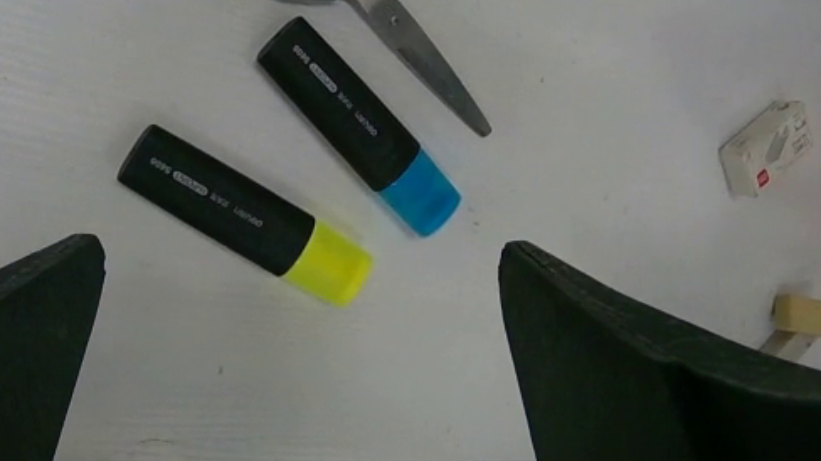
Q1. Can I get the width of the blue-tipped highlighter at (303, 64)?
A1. 2.5 cm.

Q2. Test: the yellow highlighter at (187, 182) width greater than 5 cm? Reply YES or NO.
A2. NO.

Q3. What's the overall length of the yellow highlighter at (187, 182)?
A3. 10.4 cm.

